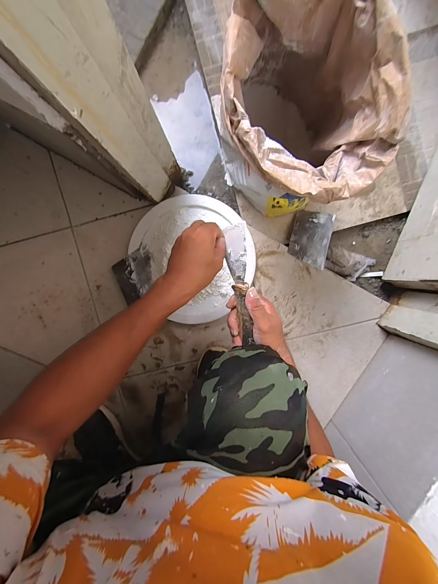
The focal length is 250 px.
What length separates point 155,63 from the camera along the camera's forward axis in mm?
682

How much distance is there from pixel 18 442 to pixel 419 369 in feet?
2.083

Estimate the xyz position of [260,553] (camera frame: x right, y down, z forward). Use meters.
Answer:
(0.029, 0.187, 0.180)

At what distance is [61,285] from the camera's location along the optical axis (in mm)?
654

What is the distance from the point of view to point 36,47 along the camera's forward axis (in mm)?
203

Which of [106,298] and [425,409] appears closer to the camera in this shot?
[425,409]

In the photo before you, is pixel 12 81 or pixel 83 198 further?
pixel 83 198

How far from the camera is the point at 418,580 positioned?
0.165 meters

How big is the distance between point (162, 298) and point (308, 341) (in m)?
0.442

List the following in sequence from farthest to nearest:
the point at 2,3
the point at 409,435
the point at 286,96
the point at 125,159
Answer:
the point at 286,96 → the point at 409,435 → the point at 125,159 → the point at 2,3

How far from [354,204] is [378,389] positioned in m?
0.446

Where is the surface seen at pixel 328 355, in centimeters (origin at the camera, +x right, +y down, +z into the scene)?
(27.7, 16.0, 63.7)

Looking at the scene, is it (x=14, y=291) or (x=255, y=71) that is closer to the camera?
(x=255, y=71)

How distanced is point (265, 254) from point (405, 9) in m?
0.695

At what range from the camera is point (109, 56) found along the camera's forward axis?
0.905 ft

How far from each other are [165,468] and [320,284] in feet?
1.643

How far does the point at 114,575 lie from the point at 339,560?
16.1cm

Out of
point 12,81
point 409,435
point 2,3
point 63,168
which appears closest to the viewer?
point 2,3

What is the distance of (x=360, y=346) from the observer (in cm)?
63.4

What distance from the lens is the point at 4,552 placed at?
0.192 metres

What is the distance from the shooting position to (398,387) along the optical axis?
0.513 metres

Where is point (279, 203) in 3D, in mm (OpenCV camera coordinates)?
(133, -195, 551)

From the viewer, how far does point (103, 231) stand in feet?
2.082
